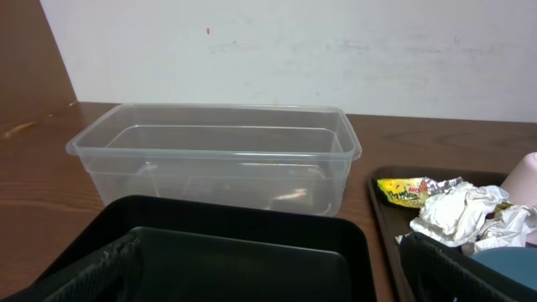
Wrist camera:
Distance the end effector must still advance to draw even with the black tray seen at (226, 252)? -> 13.9 cm forward.
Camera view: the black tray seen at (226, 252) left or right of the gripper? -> Left.
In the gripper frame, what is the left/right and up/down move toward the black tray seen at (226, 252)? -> 4.5 cm left, 14.9 cm down.
